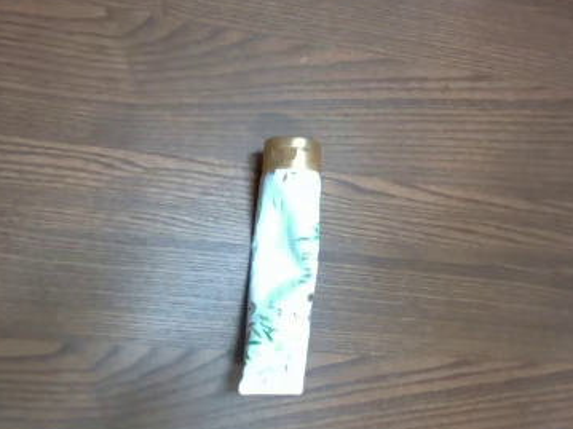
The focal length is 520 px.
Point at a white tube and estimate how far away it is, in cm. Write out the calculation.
Pixel: (286, 235)
Edge pixels: (272, 394), (295, 138)
Apparent span = √((295 − 272)² + (394 − 138)²) = 257 px
True span ≈ 20.8 cm
Depth = focal length × true span ÷ apparent span = 520 × 20.8 ÷ 257 = 42.1 cm
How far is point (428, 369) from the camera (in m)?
0.482
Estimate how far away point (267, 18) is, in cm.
47.1
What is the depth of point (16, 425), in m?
0.404
